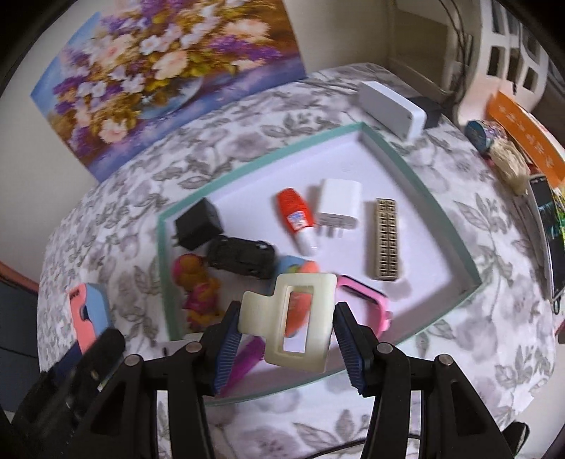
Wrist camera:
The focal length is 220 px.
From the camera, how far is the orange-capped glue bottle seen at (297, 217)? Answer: 206 mm from the camera.
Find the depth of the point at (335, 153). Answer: 251 mm.
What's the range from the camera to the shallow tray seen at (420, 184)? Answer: The camera is 184 mm from the shallow tray seen at (420, 184).
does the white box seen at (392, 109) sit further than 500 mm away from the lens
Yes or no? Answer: No
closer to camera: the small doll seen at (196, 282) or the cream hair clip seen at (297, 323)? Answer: It's the cream hair clip.
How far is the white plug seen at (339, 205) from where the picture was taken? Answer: Its depth is about 194 mm.
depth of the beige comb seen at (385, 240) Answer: Approximately 184 mm.
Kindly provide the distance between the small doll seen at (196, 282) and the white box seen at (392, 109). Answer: 319 mm
